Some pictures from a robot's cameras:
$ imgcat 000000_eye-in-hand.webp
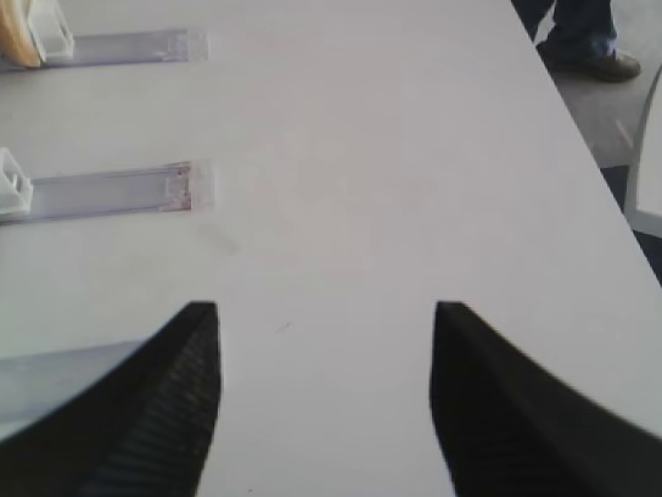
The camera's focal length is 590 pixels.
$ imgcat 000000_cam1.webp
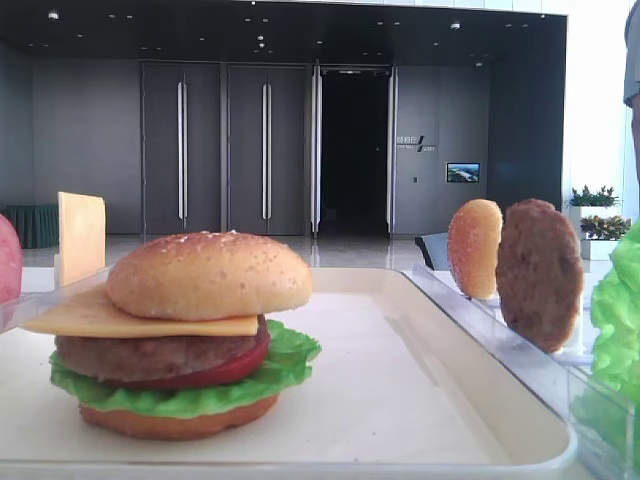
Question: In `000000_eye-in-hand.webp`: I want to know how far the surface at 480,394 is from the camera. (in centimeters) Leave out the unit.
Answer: 9.3

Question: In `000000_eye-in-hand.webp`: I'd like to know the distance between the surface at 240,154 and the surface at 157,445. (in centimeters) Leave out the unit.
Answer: 35.1

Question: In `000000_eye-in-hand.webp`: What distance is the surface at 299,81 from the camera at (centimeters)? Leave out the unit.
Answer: 46.3

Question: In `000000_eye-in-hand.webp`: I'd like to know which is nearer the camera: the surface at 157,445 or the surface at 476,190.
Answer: surface at 157,445

